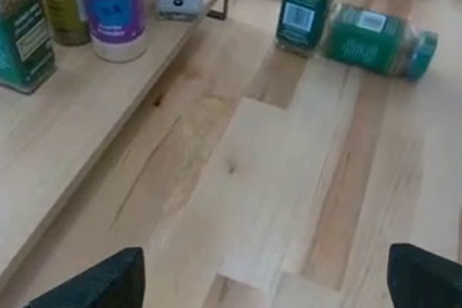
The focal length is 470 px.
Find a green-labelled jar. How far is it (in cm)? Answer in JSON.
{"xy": [374, 41], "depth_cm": 45.8}
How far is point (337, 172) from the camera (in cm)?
40.1
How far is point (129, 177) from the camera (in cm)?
38.6
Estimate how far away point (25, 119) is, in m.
0.359
